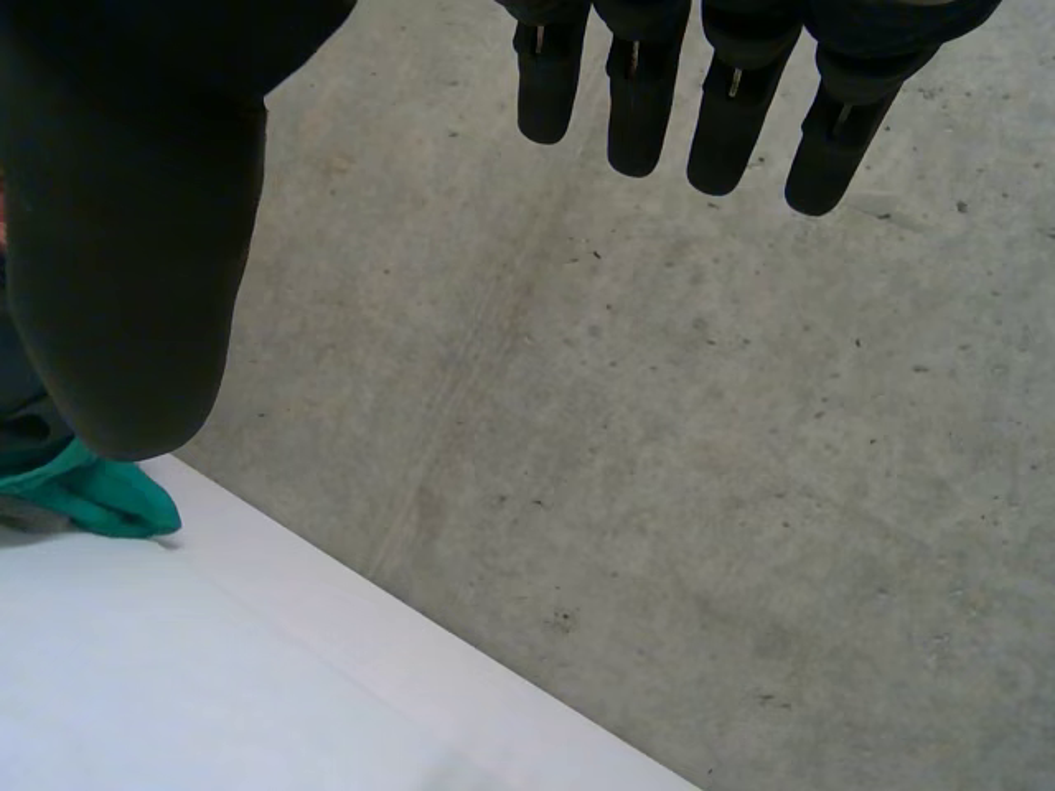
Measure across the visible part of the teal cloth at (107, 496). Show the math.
Actual size ~ 12.7 cm
Opposite edges: (37, 466), (178, 527)
Apparent size = sqrt((178 - 37)**2 + (527 - 466)**2) = 154 px
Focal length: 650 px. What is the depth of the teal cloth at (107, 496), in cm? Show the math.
Depth = focal length * actual size / apparent size = 650 * 12.7 / 154 = 53.6 cm
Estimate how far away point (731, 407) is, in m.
0.631
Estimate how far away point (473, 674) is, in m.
0.625
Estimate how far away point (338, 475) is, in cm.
74.0
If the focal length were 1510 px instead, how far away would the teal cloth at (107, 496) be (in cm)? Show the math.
Depth = focal length * actual size / apparent size = 1510 * 12.7 / 154 = 124.5 cm
